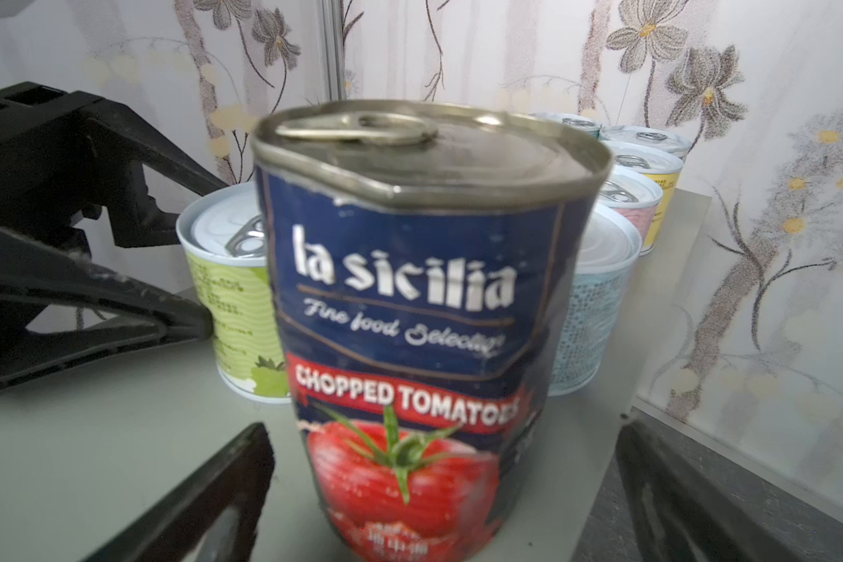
Q: please estimate depth for the taller tomato can located at [418, 296]
Reply in plain English.
A: It's about 5.6 cm away.
Q: up or down in the picture so the gripper points at the taller tomato can located at [418, 296]
Reply in plain English.
A: The answer is up.
Q: How far do the fingertips need to slide left or right to match up with the taller tomato can located at [418, 296]? Reply in plain English.
A: Roughly 0.3 cm left for the taller tomato can located at [418, 296].
